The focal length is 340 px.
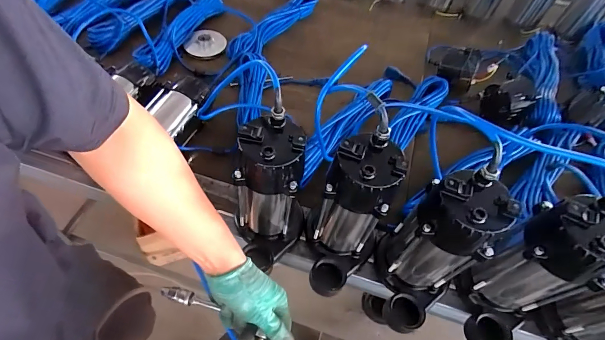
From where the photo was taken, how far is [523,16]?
44.96 inches

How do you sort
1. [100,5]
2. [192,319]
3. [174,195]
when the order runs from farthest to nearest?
[192,319], [100,5], [174,195]

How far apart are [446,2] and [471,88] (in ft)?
1.381

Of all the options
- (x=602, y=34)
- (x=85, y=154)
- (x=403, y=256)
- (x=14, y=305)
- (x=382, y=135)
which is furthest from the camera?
(x=602, y=34)

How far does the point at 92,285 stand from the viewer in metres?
0.416

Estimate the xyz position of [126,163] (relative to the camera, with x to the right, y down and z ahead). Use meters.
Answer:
(-0.199, -0.007, 0.367)

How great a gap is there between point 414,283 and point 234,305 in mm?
288

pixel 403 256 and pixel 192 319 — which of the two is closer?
pixel 403 256

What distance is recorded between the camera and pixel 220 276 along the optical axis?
43.2 centimetres

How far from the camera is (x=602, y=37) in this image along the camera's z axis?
1.041 meters

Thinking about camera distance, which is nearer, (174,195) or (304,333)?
(174,195)

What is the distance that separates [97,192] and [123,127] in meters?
0.996

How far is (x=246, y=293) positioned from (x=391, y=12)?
3.231 feet

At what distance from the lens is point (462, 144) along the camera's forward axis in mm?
846

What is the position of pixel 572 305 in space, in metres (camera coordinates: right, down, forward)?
(0.405, 0.208, 0.553)

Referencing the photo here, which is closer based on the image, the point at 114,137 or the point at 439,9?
the point at 114,137

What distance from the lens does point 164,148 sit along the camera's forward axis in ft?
1.288

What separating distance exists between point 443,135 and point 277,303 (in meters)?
0.603

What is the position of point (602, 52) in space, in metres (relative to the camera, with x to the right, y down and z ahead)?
(0.796, -0.309, 1.024)

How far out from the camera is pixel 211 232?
1.378 ft

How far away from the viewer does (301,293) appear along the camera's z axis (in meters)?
1.434

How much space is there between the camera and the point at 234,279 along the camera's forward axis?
0.429 m

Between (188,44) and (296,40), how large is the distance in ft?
0.985
